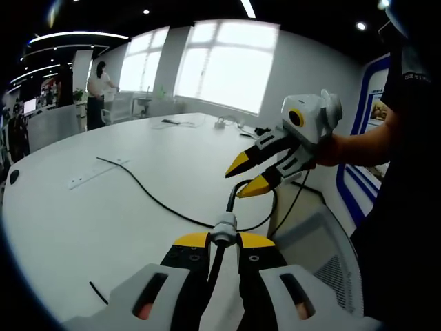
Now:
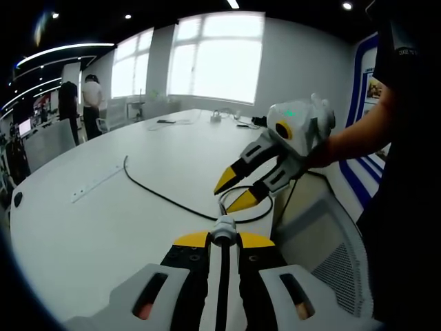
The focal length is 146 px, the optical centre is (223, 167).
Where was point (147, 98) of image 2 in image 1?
[154, 96]
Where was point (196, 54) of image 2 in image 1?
[208, 58]
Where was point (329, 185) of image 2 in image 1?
[324, 202]
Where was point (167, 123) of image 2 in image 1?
[171, 123]
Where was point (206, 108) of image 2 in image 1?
[211, 113]
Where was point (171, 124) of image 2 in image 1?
[176, 125]
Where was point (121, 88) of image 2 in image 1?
[129, 83]
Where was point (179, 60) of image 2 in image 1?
[190, 62]
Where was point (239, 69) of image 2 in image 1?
[248, 79]
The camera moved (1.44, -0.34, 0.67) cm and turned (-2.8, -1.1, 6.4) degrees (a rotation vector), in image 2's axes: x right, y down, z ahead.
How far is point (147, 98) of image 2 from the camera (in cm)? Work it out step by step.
Same point in image 1: (154, 96)
Lens distortion: too large to triangulate
Estimated depth ≈ 278.6 cm
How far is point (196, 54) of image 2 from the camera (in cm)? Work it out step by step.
Same point in image 1: (208, 58)
Lens distortion: too large to triangulate
Estimated depth ≈ 202.6 cm
